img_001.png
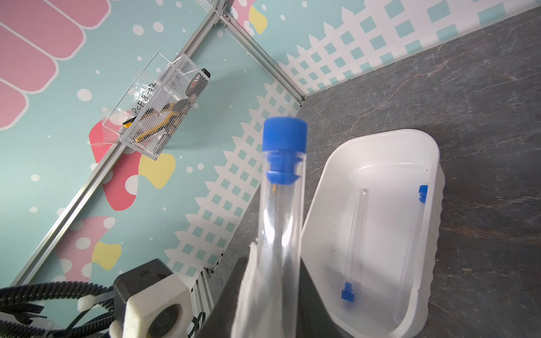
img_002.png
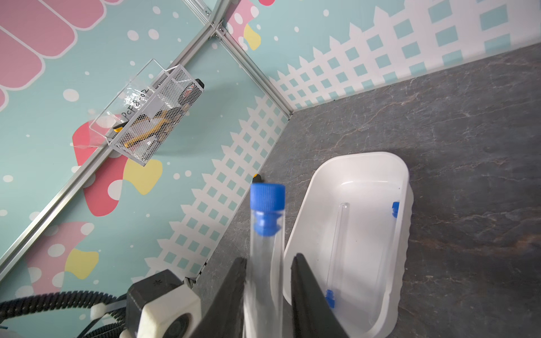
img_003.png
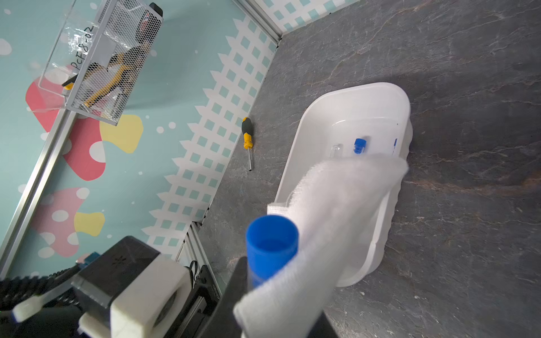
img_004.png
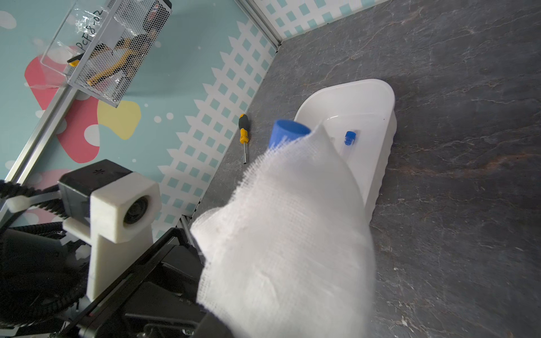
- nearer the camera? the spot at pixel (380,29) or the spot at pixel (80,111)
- the spot at pixel (380,29)
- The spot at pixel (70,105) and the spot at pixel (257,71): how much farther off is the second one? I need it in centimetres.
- 27.4 cm
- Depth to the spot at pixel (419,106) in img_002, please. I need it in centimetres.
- 37.7 cm
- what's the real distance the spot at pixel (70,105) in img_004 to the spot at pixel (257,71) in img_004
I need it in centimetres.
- 57.8 cm
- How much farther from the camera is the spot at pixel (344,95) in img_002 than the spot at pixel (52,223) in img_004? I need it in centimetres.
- 47.2 cm
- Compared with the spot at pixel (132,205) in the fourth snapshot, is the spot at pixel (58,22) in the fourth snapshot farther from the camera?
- yes
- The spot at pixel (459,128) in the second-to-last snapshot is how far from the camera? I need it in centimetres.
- 22.5 cm
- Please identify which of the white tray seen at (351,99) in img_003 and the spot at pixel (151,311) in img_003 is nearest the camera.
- the spot at pixel (151,311) in img_003
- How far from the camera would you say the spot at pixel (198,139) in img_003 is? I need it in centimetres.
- 66.6 cm
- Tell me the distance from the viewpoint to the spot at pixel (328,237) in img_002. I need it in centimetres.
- 35.6 cm
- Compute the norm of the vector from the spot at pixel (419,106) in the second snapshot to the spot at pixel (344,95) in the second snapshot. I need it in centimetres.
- 28.1 cm
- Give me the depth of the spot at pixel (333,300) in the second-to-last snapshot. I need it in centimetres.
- 26.8 cm
